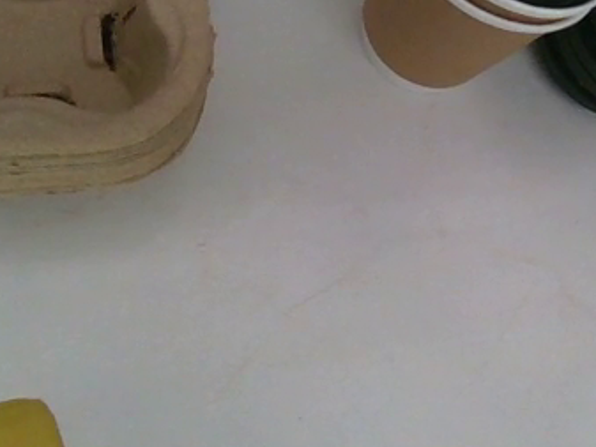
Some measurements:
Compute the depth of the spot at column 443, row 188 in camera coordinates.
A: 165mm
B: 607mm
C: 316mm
C
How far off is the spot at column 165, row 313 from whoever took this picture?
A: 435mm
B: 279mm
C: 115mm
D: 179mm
B
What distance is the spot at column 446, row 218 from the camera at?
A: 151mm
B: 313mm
B
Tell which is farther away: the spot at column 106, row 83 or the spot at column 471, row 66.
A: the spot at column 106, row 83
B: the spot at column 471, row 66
B
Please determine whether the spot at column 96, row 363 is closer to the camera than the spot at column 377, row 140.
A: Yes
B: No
A
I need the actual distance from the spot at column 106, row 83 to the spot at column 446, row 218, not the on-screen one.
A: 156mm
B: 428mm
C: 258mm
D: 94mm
A
